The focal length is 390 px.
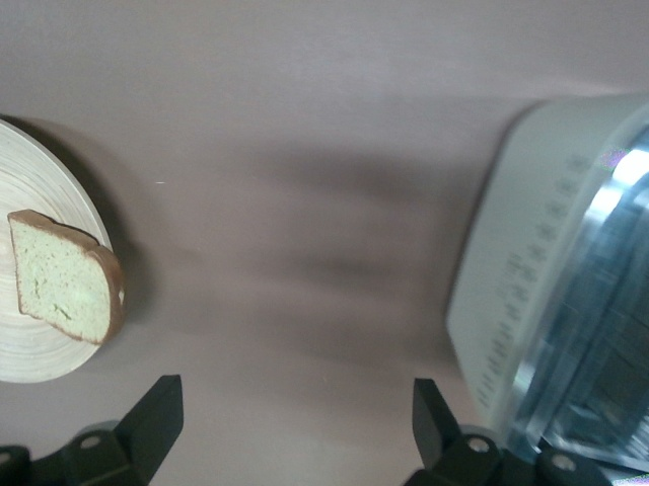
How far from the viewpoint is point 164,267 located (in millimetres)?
424

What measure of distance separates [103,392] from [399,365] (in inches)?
14.47

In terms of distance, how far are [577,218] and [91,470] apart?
0.721 feet

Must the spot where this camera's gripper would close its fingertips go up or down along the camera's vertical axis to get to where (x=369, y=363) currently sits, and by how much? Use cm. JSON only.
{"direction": "down", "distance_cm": 7.2}

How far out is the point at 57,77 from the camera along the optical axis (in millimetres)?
373

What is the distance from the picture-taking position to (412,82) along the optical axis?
34.0 cm

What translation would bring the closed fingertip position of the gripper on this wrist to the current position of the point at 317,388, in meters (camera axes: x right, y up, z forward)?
(0.000, -0.105, 0.285)

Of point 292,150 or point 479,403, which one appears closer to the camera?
point 479,403

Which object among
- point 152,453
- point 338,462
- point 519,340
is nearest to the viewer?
point 152,453

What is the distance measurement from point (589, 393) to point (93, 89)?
0.465 metres

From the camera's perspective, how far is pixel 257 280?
0.415 meters

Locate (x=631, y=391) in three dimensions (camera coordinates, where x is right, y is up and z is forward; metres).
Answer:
(0.171, -0.083, 0.219)

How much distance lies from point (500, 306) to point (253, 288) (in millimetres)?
251

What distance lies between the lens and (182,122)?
37.3cm

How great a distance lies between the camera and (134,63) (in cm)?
36.1

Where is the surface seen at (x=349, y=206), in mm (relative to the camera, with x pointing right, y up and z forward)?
(21, 37, 380)

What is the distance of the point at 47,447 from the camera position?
0.528 meters

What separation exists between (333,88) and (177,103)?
147 millimetres

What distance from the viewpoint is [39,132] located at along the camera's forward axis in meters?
0.393

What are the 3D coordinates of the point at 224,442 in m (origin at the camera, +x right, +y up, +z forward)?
(-0.129, -0.250, 0.489)

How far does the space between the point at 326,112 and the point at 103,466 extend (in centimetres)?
31.7

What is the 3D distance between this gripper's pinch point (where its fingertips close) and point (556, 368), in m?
0.141

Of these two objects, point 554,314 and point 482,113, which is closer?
point 554,314

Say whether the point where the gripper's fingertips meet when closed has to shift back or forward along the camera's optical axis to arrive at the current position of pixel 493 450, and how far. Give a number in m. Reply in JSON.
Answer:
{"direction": "back", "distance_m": 0.062}

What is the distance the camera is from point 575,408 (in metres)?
0.220

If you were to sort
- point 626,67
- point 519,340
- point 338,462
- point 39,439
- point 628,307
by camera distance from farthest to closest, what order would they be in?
1. point 39,439
2. point 338,462
3. point 626,67
4. point 519,340
5. point 628,307

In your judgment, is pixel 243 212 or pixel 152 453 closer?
pixel 152 453
